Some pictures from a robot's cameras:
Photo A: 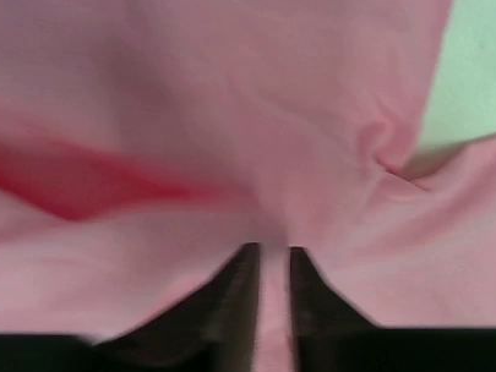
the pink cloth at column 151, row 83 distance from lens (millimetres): 160
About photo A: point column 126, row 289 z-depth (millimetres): 196
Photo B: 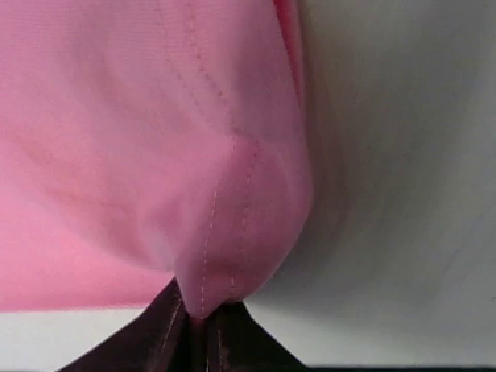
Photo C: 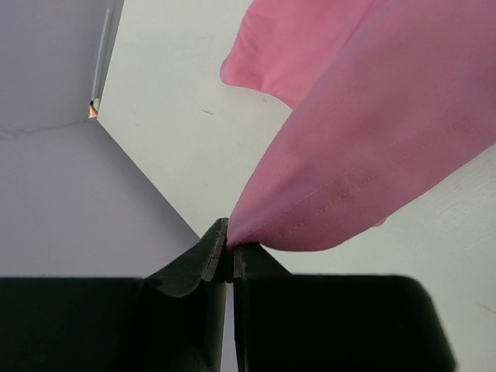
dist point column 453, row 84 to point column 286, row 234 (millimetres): 136
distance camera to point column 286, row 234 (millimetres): 123
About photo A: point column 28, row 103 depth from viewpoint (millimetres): 159
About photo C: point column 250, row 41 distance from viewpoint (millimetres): 308
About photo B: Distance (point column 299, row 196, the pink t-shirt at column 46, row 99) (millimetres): 64
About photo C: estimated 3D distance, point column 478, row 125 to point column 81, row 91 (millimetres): 564
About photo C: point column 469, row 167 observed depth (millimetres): 254
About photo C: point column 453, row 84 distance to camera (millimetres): 170
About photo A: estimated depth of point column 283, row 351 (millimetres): 236
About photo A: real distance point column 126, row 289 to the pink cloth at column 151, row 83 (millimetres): 85
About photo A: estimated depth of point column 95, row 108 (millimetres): 162
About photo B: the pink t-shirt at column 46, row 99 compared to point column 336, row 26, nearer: point column 336, row 26
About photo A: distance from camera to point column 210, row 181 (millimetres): 179
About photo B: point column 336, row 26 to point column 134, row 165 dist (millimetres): 60
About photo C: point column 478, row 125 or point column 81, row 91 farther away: point column 81, row 91
